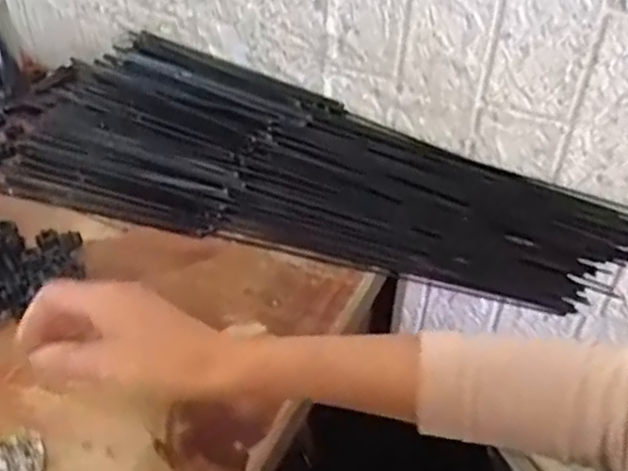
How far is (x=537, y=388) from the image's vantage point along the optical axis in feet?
1.279

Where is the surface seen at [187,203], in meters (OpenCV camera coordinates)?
(-0.113, -0.029, 0.646)

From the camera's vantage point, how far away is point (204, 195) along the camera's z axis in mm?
645

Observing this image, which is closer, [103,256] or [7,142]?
[103,256]

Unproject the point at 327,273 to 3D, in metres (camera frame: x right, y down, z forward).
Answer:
(0.011, 0.031, 0.596)

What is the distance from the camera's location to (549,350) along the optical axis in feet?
1.279

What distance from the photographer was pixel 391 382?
411 millimetres

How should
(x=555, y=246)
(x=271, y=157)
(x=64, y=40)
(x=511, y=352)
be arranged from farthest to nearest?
(x=64, y=40)
(x=271, y=157)
(x=555, y=246)
(x=511, y=352)

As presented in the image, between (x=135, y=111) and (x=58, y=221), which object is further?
(x=135, y=111)

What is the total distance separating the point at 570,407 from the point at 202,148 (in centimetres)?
41.0

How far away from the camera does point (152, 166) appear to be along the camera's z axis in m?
0.670

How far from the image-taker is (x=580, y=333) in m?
0.717

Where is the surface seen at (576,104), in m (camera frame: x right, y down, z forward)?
(0.210, -0.105, 0.587)

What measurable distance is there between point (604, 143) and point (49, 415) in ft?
1.553

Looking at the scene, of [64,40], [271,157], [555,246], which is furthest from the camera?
[64,40]

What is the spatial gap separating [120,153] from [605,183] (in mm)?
433

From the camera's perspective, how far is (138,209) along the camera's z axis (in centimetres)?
64.7

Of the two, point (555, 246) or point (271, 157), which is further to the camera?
point (271, 157)

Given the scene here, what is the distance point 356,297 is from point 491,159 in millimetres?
184

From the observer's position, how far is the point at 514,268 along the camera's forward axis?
1.968 feet

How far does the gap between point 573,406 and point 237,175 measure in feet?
1.204

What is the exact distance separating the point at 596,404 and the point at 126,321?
0.265 m

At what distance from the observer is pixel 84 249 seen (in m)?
0.611
